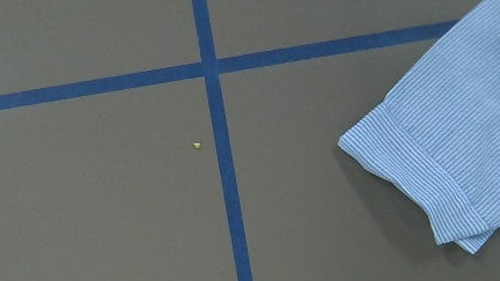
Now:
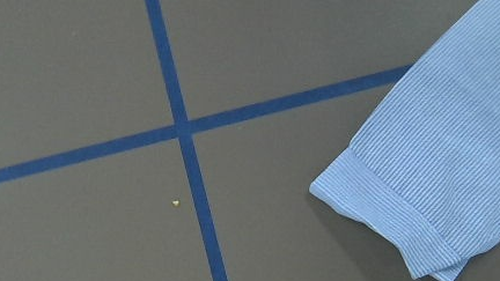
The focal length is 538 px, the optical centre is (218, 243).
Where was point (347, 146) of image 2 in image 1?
[382, 100]
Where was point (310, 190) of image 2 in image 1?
[339, 143]
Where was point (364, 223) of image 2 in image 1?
[392, 183]
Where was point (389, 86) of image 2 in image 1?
[431, 41]
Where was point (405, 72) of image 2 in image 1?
[450, 28]
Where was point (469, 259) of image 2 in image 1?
[496, 229]
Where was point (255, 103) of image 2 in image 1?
[289, 46]
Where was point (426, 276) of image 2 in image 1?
[451, 243]
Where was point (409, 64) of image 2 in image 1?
[455, 19]
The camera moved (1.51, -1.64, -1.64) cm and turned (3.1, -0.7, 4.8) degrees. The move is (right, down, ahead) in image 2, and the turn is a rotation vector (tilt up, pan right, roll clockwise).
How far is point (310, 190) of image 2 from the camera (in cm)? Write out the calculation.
Match in image 1: (339, 143)
Lens distortion: small
Without the rotation = (339, 143) rotated by (-3.1, 0.7, -4.8) degrees = (337, 163)
Disparity in x = 337 - 310 = 27 px
Pixels from centre = 337 - 218 = 119 px
Depth = (focal length · move right - pixels from centre · move ahead) / disparity = (538 · 1.51 - 119 · (-1.64)) / 27 = (812.38 - (-195.16)) / 27 = 1007.54 / 27 = 37.3 cm
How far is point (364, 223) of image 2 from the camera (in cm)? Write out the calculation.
Match in image 1: (392, 183)
Lens distortion: small
Without the rotation = (392, 183) rotated by (-3.1, 0.7, -4.8) degrees = (394, 198)
Disparity in x = 394 - 364 = 30 px
Pixels from centre = 394 - 218 = 176 px
Depth = (focal length · move right - pixels from centre · move ahead) / disparity = (538 · 1.51 - 176 · (-1.64)) / 30 = (812.38 - (-288.64)) / 30 = 1101.02 / 30 = 36.7 cm
